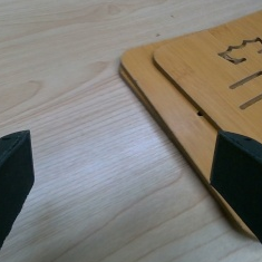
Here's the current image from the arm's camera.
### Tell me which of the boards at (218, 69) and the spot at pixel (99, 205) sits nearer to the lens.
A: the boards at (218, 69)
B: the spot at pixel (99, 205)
B

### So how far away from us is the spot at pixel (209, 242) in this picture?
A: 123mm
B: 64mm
A

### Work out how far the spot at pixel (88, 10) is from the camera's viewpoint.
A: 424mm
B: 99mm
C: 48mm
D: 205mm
D

